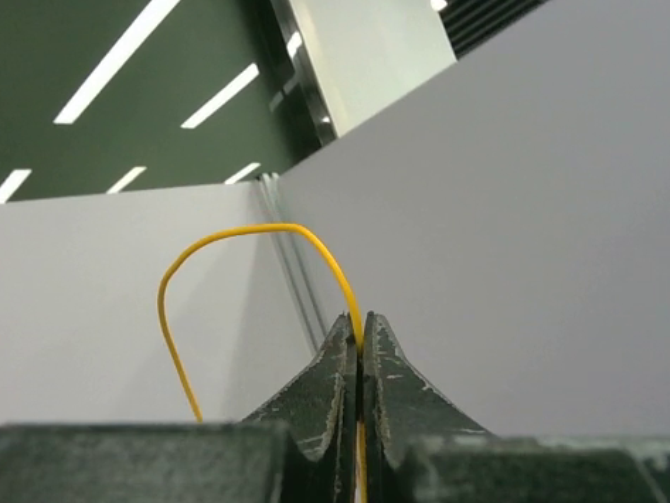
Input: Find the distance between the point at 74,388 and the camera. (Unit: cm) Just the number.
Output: 63.3
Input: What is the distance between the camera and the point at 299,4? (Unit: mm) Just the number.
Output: 2727
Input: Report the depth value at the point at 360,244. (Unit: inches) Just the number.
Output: 32.3
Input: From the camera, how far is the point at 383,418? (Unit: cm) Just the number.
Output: 8.2
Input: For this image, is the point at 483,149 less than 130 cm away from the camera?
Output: yep
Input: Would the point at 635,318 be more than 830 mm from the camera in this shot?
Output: nope
